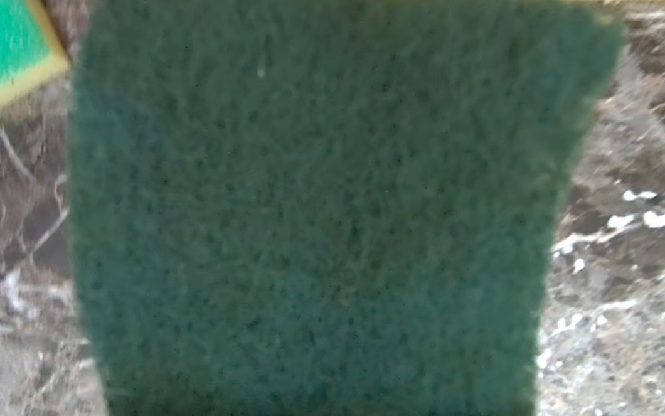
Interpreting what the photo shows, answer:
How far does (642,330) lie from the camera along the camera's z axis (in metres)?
0.210

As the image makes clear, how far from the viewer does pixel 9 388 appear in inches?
7.93

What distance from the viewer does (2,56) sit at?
0.644 ft

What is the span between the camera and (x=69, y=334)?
20.4cm

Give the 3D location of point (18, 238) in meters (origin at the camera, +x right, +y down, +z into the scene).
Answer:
(-0.161, 0.015, 0.208)

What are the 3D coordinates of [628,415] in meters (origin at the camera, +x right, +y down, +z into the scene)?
(0.143, 0.095, 0.207)

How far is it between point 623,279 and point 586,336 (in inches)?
1.25

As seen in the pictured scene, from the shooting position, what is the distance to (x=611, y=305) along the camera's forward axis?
0.693 feet

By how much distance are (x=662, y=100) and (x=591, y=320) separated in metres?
0.108

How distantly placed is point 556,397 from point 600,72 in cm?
20.2

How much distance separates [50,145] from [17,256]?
2.19 inches

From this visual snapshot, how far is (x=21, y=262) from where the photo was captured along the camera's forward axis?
0.679 ft

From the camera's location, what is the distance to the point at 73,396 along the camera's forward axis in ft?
0.662

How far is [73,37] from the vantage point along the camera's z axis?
0.217 metres

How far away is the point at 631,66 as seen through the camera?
0.222m

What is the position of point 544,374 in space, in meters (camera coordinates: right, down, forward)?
(0.103, 0.077, 0.208)
